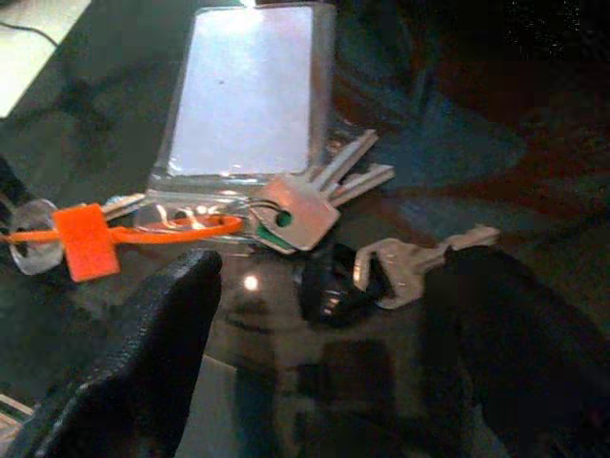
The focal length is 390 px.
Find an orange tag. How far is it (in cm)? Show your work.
Position in the image: (81, 226)
Opposite edges: (76, 207), (97, 276)
Size in pixels = sqrt((97 - 76)^2 + (276 - 207)^2) = 72 px
Actual size ≈ 2.3 cm
Depth = focal length * actual size / size in pixels = 390 * 2.3 / 72 = 12.5 cm
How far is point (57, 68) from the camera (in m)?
0.176
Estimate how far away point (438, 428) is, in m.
0.101
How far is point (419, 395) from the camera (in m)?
0.104
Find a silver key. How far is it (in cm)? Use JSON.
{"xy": [303, 197], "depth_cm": 12.1}
